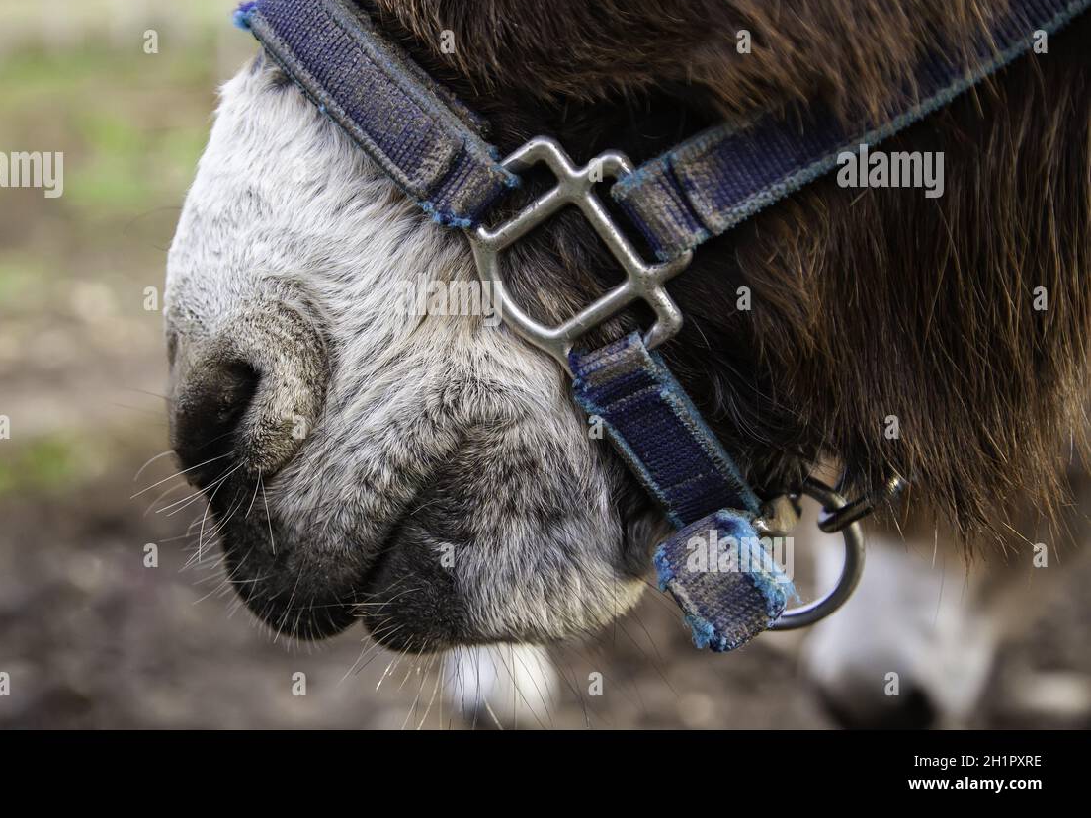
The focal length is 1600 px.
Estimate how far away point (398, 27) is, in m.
0.454
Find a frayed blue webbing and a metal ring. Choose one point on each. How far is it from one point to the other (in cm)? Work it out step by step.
Frayed blue webbing: at (683, 489), depth: about 46.0 cm
Metal ring: at (837, 591), depth: about 49.7 cm
Offset in the image plane: about 6.4 cm
Depth offset = 49.7 - 46.0 = 3.7 cm
Straight-line distance = sqrt(offset in the image plane^2 + depth offset^2) = sqrt(6.4^2 + 3.7^2) = 7.4 cm
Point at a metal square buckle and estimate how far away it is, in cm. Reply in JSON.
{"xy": [608, 233], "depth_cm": 43.9}
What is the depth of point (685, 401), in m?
0.454
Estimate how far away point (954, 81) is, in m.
0.421
